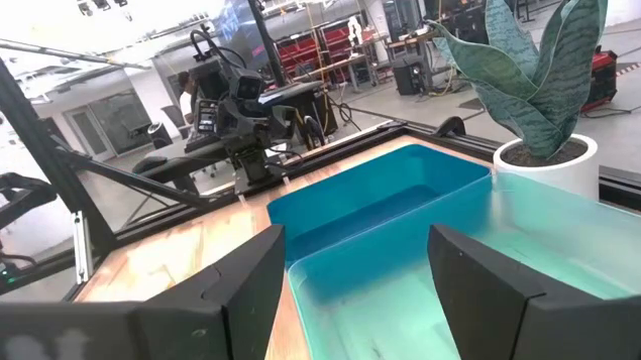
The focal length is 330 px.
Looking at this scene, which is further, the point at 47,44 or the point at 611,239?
the point at 47,44

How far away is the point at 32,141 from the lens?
618 mm

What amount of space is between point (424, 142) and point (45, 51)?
4.610m

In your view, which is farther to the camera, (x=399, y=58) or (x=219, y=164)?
(x=399, y=58)

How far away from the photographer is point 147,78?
3.962 meters

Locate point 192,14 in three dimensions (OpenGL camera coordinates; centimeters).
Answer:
(-149.4, 192.9, -380.5)

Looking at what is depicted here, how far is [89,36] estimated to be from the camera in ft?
12.106

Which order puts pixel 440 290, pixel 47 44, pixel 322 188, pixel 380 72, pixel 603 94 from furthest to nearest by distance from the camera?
pixel 380 72
pixel 47 44
pixel 603 94
pixel 322 188
pixel 440 290

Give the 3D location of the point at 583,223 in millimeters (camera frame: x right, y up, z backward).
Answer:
(228, -37, -275)

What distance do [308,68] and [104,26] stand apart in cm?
239.4

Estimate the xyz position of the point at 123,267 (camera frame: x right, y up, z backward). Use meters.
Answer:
(-0.379, -0.169, -0.624)

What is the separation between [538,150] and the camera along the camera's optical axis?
1.103 feet

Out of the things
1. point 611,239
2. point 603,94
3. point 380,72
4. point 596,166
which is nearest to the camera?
point 611,239

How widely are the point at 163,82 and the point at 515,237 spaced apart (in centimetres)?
443.5

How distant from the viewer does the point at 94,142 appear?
3983mm

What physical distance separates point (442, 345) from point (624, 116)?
3439 millimetres

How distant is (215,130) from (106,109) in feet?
13.843

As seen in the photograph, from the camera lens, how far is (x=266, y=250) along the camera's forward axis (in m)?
0.083

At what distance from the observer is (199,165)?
1.238m

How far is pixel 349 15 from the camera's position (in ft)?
14.065

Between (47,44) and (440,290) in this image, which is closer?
(440,290)

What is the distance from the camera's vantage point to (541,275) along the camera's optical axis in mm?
68

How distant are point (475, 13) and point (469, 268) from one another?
5.744m
